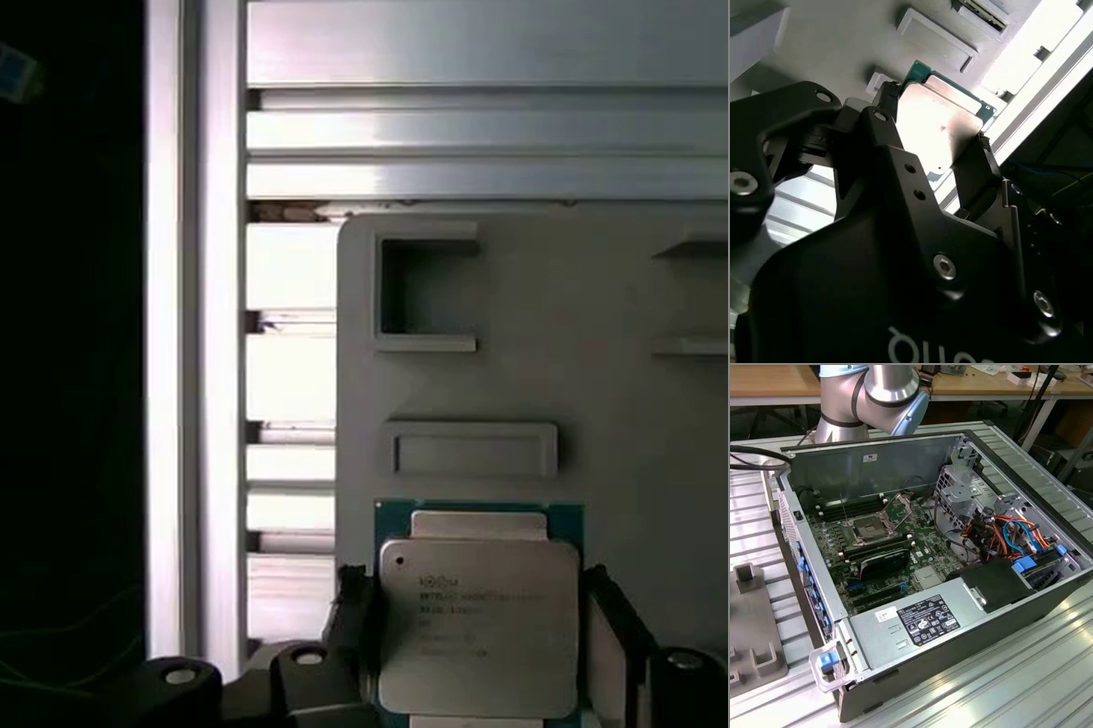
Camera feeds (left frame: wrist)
camera-to-pixel (149, 238) distance (cm) = 26.9
camera-to-cpu @ (476, 628) distance (cm) = 15.2
camera-to-grey fixture plate @ (631, 430) distance (cm) = 24.2
